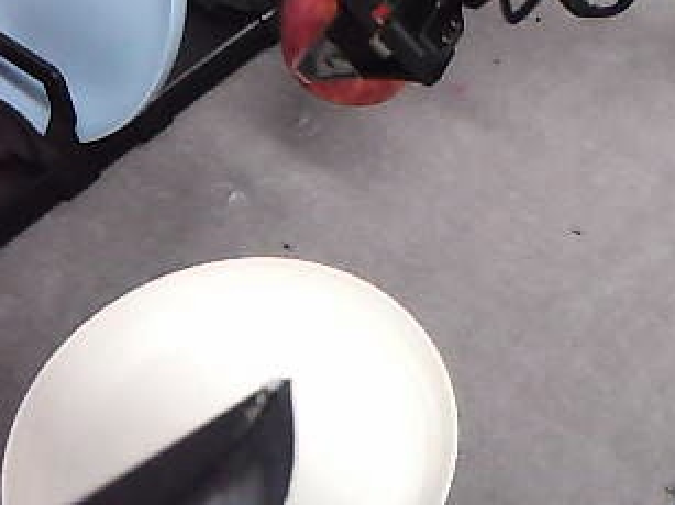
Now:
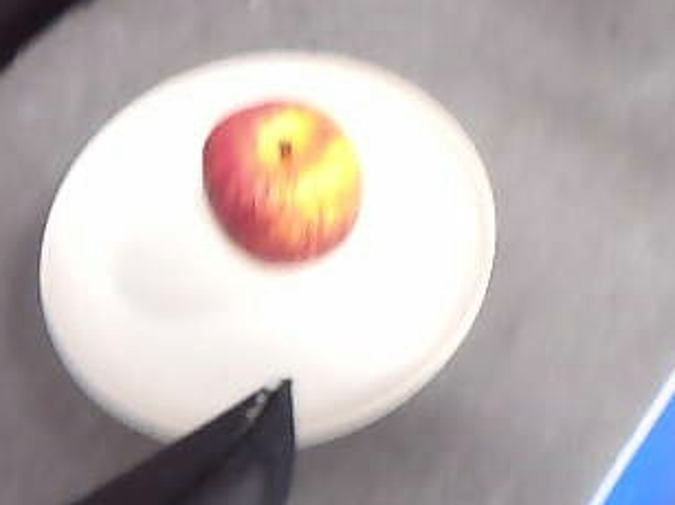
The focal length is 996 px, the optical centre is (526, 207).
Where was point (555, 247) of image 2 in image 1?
[518, 447]
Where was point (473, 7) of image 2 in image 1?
[444, 207]
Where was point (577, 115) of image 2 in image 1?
[541, 313]
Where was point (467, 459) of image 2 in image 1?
out of view
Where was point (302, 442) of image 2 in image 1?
out of view
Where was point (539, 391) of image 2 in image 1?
out of view
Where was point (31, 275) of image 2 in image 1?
out of view
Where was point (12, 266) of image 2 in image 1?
out of view
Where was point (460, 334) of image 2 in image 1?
out of view
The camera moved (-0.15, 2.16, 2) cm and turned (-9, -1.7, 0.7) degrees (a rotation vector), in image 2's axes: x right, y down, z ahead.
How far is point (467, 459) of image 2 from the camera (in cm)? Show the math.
Same point in image 1: out of view, so can't triangulate
Estimated depth ≈ 43.7 cm
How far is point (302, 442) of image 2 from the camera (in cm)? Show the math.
Same point in image 1: out of view, so can't triangulate
Estimated depth ≈ 42.9 cm
